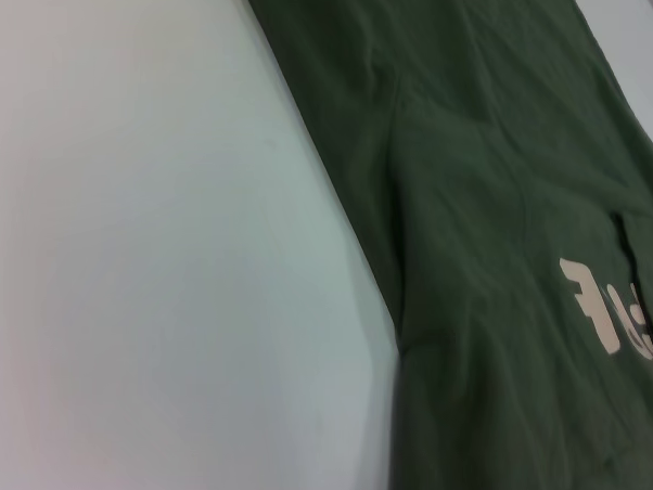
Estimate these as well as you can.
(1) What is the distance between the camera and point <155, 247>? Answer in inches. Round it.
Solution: 8 in
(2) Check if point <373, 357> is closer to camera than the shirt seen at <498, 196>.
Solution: yes
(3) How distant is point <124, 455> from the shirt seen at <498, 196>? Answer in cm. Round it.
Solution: 24 cm
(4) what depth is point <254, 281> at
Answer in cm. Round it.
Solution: 22 cm
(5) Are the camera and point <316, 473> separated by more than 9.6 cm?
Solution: yes
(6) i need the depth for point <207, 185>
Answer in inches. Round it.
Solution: 9 in
